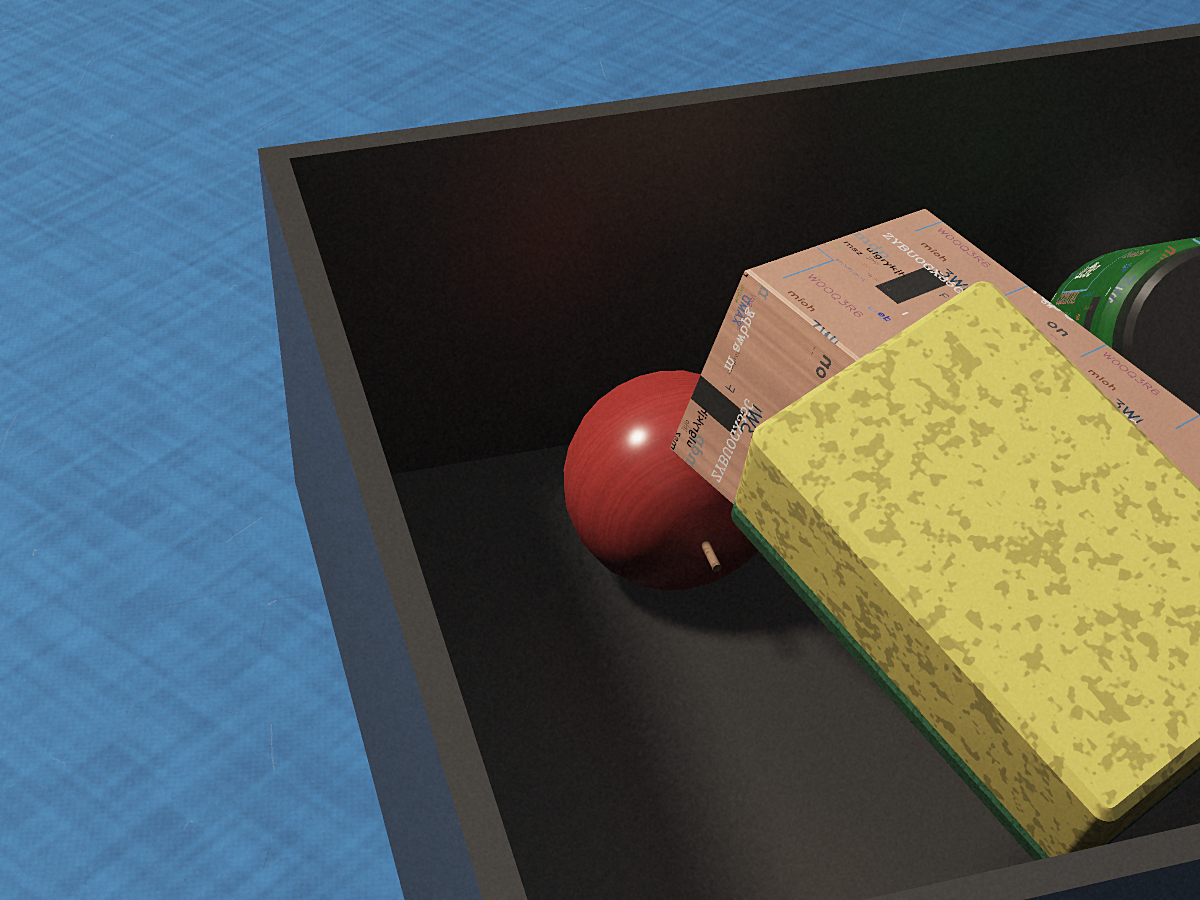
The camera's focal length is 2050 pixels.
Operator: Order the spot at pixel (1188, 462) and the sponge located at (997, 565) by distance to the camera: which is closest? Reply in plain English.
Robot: Should be the sponge located at (997, 565).
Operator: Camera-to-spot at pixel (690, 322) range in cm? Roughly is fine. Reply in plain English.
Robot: About 64 cm.
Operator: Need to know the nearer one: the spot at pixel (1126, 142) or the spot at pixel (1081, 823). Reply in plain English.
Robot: I'd say the spot at pixel (1081, 823).
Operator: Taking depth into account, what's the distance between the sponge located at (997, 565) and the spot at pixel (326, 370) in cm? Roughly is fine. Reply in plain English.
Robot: They're about 17 cm apart.
